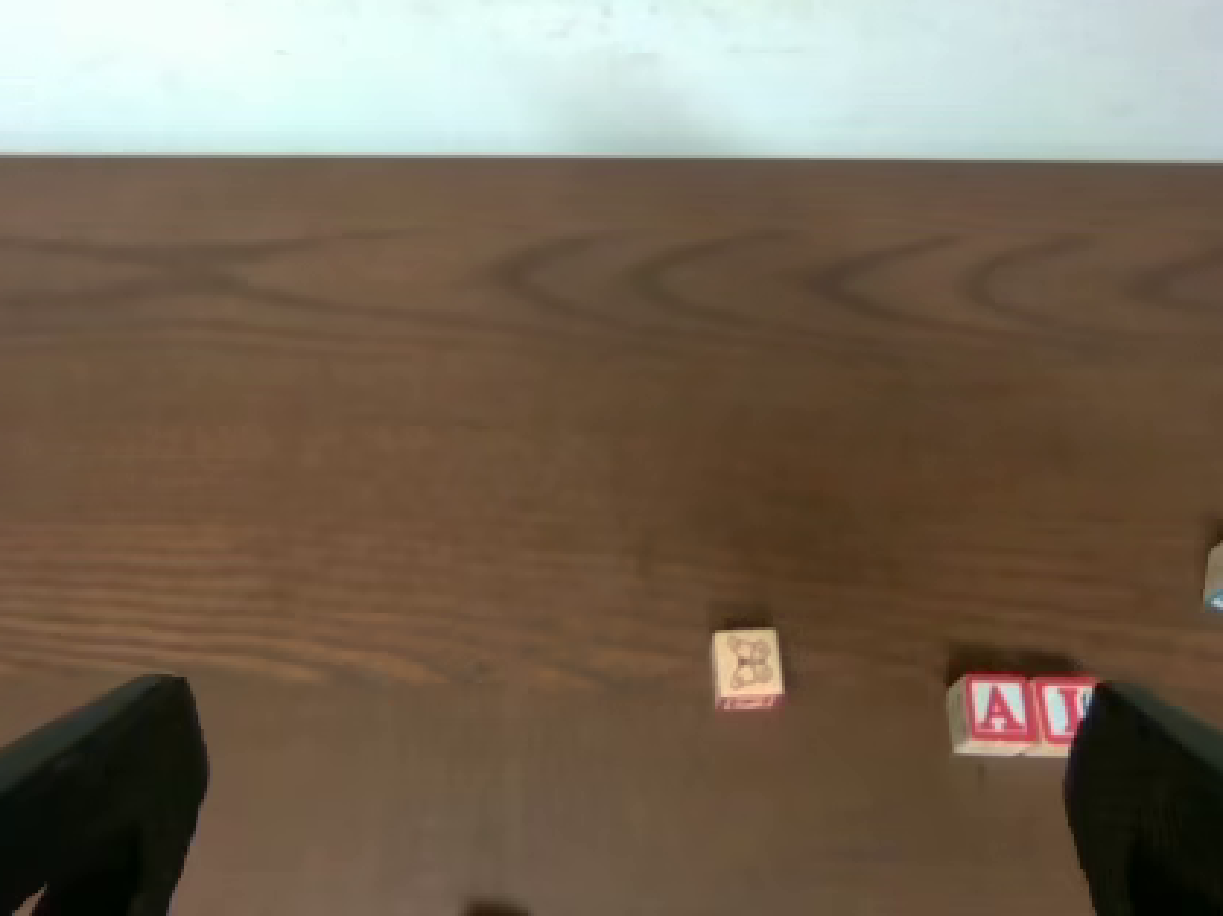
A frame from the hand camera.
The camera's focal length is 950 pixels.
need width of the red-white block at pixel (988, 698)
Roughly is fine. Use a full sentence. Side to side, the width of the red-white block at pixel (988, 698) is about 4cm.
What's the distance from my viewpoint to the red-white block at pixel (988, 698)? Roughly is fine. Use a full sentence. The depth of the red-white block at pixel (988, 698) is 43cm.
